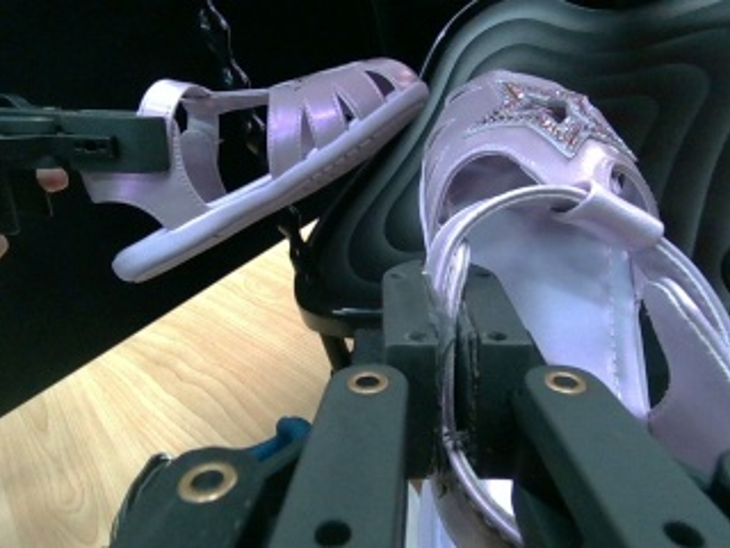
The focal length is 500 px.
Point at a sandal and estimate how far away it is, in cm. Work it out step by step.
Pixel: (343, 108)
Opposite edges: (116, 201), (380, 59)
Apparent span = √((380 − 116)² + (201 − 59)²) = 300 px
True span ≈ 14.1 cm
Depth = focal length × true span ÷ apparent span = 500 × 14.1 ÷ 300 = 23.5 cm
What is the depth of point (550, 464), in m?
0.063
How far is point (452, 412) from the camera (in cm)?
8.4
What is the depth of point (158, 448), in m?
0.380
